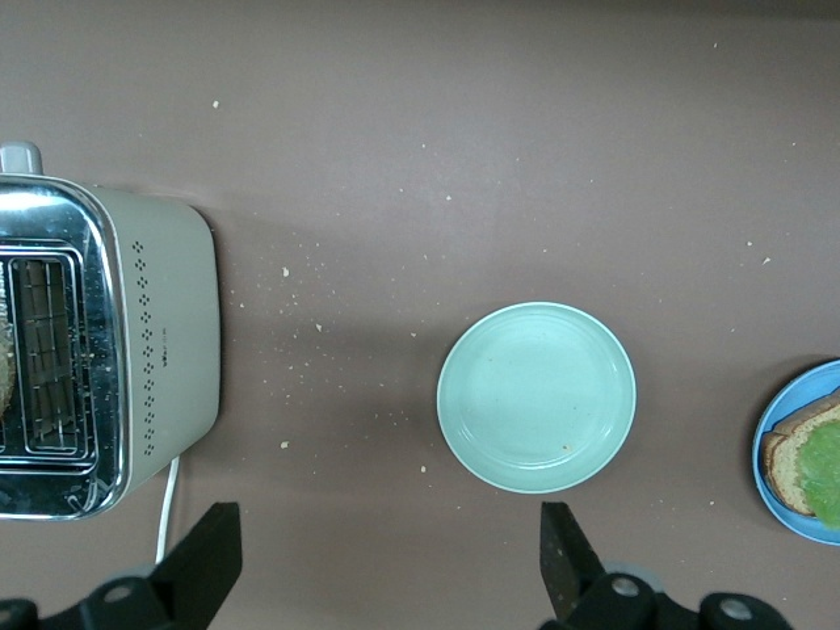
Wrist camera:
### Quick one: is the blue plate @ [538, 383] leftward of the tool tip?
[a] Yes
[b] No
b

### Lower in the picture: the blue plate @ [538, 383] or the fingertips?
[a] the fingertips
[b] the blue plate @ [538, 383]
a

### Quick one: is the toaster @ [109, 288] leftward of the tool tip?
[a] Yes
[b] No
a

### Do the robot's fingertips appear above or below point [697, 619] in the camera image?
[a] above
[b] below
a

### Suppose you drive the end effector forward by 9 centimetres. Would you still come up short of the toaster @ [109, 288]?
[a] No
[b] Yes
b

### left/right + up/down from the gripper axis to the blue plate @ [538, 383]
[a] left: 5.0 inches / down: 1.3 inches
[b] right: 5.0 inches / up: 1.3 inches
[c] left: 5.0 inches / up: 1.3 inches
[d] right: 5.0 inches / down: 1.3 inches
d

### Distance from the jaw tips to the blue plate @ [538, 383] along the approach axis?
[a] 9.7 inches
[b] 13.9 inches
b

